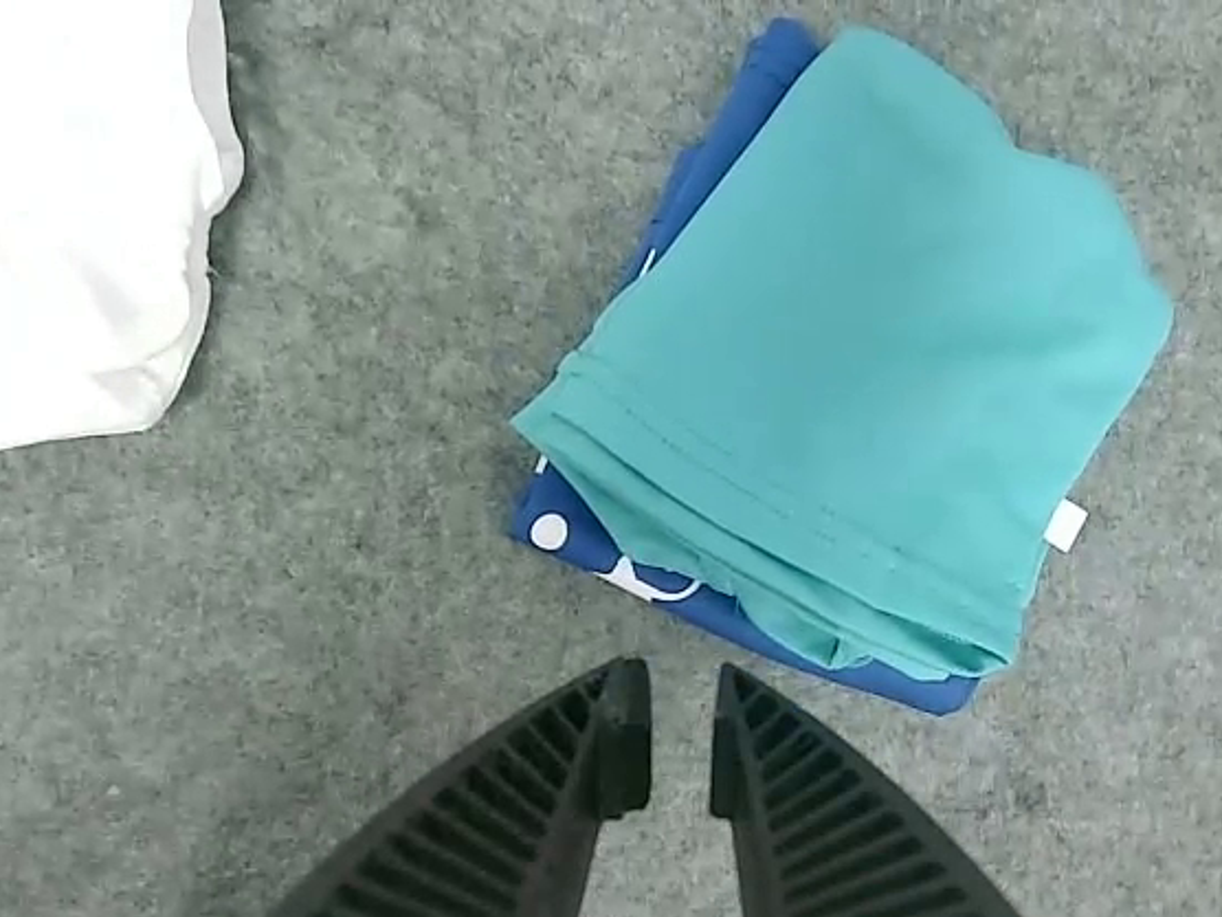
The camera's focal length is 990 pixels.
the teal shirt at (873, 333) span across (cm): 14.2
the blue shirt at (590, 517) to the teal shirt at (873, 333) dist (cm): 9.4
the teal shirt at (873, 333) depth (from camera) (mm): 278
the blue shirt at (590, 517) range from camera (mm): 274
